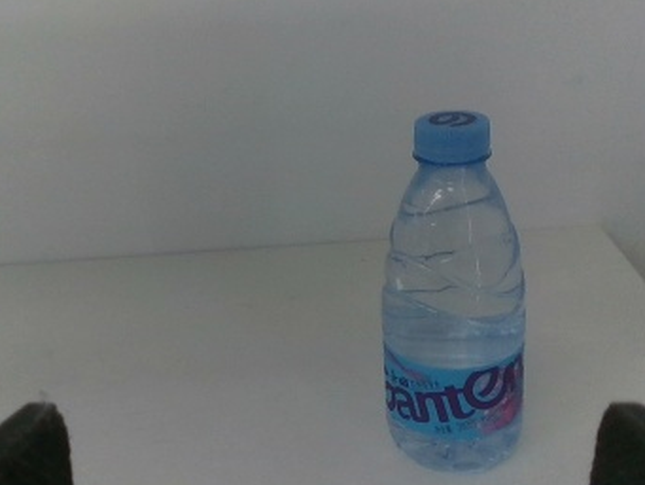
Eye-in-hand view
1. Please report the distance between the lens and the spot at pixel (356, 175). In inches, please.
25.4 in
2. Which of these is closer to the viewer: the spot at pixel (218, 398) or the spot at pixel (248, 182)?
the spot at pixel (218, 398)
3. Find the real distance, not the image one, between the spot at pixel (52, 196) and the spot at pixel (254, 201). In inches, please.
6.1 in
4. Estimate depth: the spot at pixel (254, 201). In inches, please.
25.7 in
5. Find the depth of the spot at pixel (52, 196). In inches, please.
25.5 in
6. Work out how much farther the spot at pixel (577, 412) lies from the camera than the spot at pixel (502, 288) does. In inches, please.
3.0 in
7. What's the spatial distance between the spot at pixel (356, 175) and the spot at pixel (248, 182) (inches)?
3.2 in
